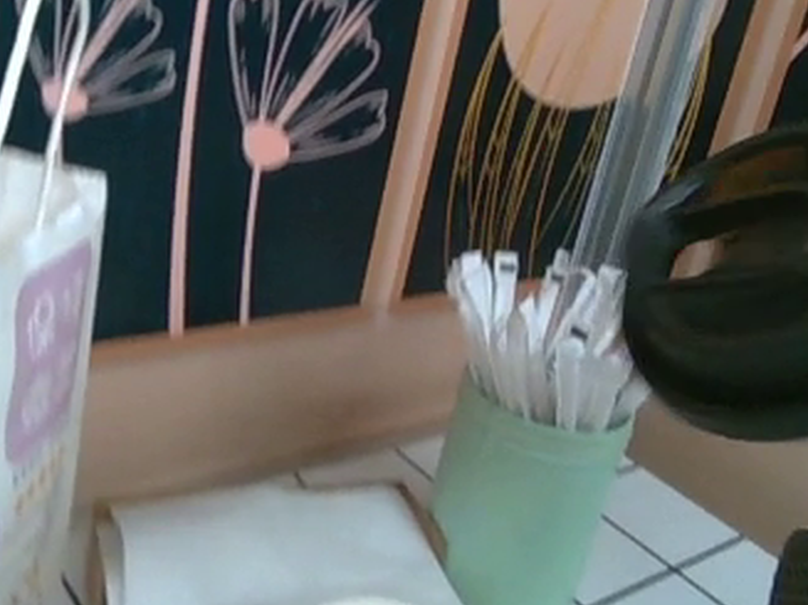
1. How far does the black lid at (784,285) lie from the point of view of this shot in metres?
0.219
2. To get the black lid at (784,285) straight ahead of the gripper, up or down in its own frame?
down
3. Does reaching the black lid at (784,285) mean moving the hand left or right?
right
